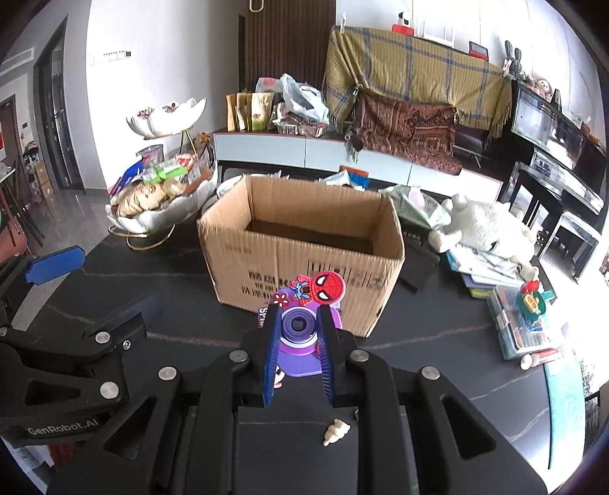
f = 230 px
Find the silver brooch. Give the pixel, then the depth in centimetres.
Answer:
No silver brooch in view, so I can't say.
